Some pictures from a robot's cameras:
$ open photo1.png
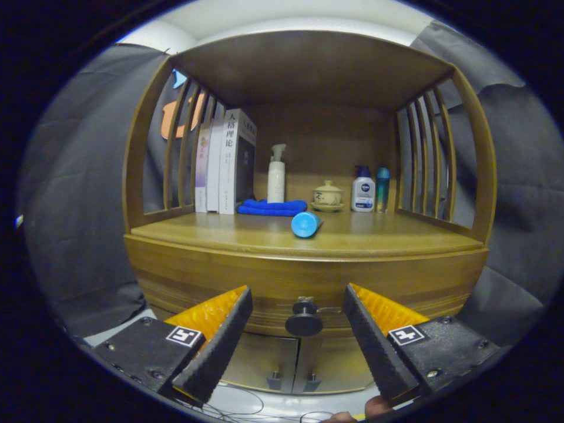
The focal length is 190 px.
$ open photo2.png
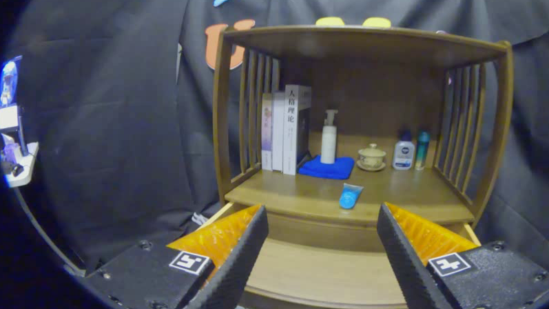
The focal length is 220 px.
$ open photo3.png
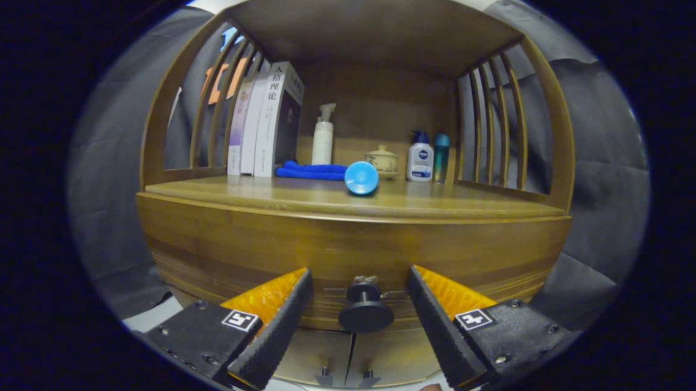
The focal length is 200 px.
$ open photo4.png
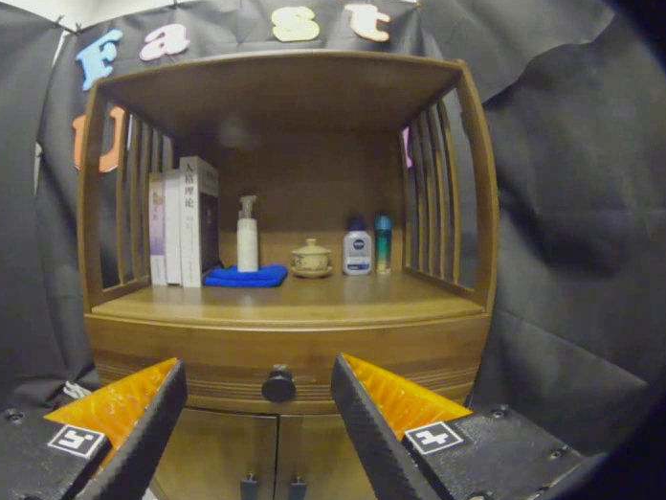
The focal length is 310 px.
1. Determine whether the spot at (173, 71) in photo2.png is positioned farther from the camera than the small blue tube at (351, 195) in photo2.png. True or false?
true
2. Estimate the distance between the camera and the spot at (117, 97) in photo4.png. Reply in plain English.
Somewhere near 33.9 centimetres.
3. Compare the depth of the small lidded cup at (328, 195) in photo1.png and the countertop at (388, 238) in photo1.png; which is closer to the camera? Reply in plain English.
Closer: the countertop
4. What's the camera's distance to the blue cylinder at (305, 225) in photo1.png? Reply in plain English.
Maybe 22.1 centimetres.
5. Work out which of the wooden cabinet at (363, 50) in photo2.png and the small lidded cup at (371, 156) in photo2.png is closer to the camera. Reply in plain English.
The wooden cabinet is nearer.
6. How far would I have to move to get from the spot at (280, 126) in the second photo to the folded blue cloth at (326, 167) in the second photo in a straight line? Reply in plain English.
I get 17.9 centimetres.
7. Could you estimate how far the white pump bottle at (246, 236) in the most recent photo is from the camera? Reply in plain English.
62.0 centimetres from the camera.
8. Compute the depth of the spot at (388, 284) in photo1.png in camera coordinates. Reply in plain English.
Somewhere near 16.4 centimetres.
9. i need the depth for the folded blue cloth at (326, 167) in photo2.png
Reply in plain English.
The folded blue cloth at (326, 167) in photo2.png sits about 59.6 centimetres away.
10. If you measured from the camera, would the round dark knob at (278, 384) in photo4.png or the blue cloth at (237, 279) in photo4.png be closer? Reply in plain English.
The round dark knob, by the look of it.
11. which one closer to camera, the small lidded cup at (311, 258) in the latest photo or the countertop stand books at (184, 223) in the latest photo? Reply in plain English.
The countertop stand books.
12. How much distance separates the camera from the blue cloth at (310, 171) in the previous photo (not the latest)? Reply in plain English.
It's 33.4 centimetres away.
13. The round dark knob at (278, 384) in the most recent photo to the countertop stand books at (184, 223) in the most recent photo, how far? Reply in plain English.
~36.4 centimetres
